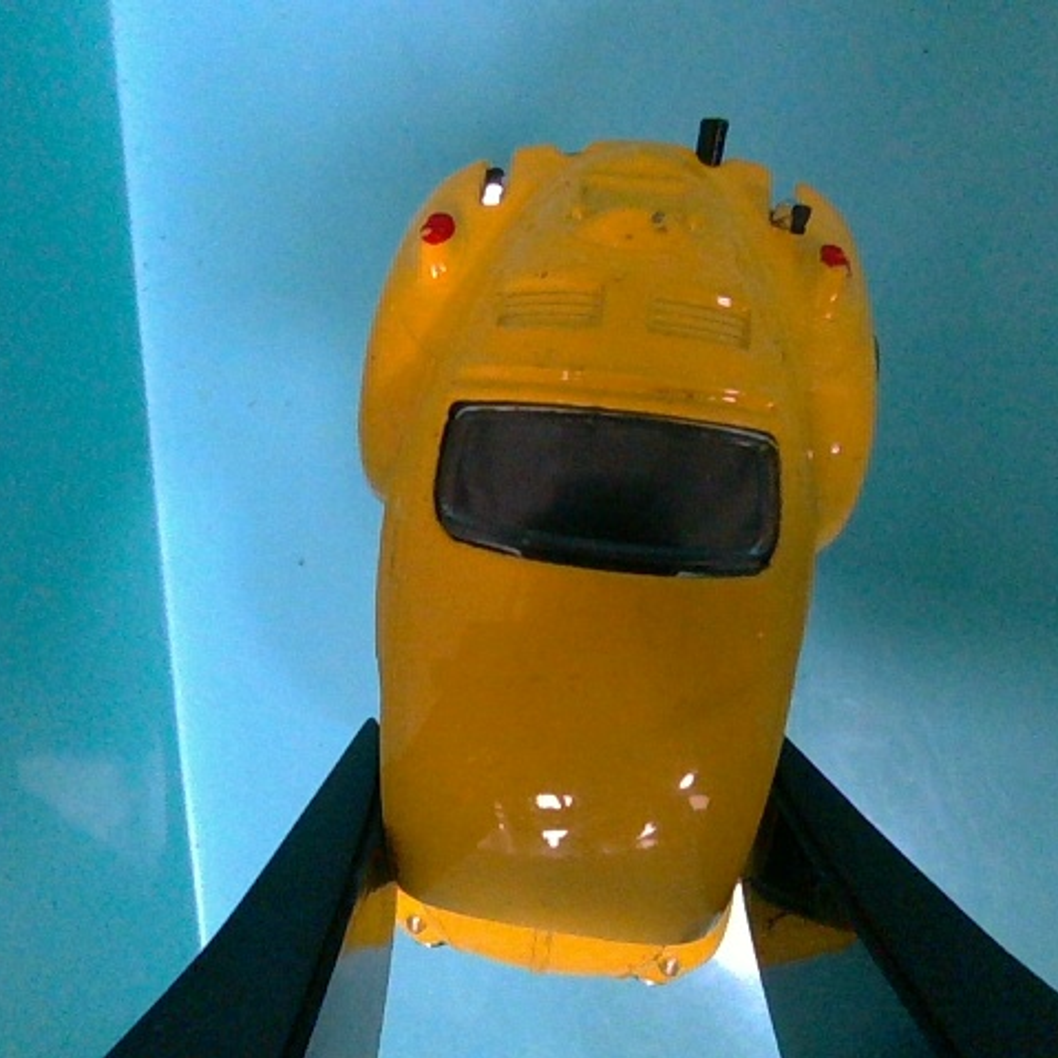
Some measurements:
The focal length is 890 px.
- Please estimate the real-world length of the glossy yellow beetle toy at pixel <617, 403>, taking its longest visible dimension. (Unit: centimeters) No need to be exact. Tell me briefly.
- Probably 8 centimeters.
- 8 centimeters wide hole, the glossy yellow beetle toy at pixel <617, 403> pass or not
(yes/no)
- yes
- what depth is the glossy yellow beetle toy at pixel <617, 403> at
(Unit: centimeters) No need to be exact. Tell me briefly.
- About 7 centimeters.
